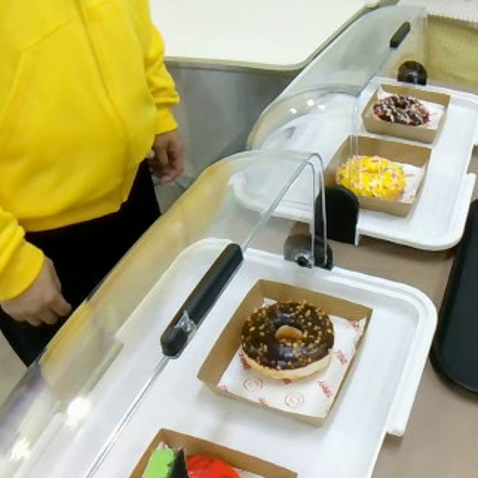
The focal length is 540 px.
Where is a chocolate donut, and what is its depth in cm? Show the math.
Position in the image: (285, 336)
Opposite edges: (242, 340), (333, 340)
Size in pixels = 333 - 242 = 91 px
Physical size ~ 8.9 cm
Depth = focal length * physical size / size in pixels = 540 * 8.9 / 91 = 52.8 cm
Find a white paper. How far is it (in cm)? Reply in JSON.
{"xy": [309, 398], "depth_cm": 50.4}
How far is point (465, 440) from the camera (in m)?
0.471
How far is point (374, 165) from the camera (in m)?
0.728
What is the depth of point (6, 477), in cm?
41.8
